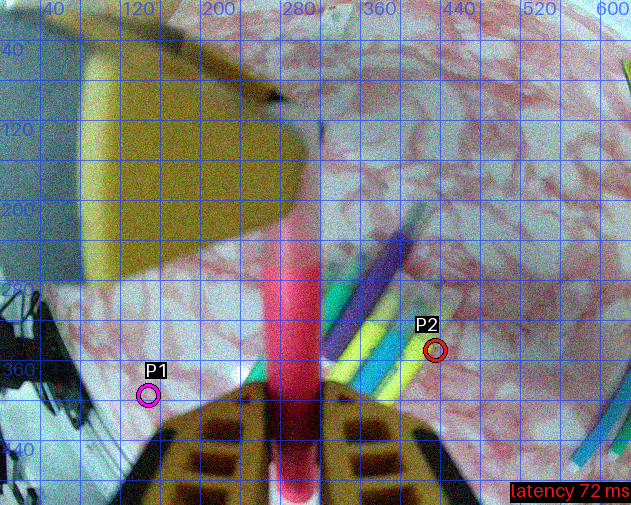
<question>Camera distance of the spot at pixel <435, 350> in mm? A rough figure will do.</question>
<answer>183</answer>
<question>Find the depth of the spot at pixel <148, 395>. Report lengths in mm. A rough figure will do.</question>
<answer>260</answer>
